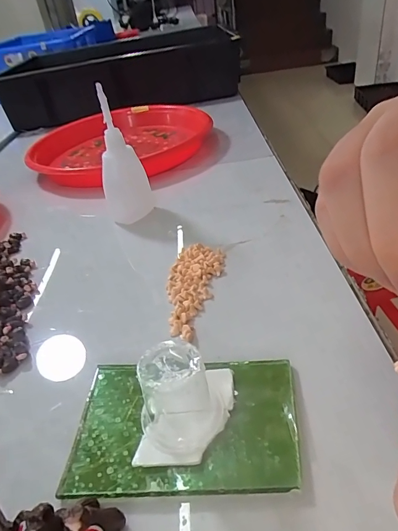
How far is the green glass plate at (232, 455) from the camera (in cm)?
18.2
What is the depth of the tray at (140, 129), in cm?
51.5
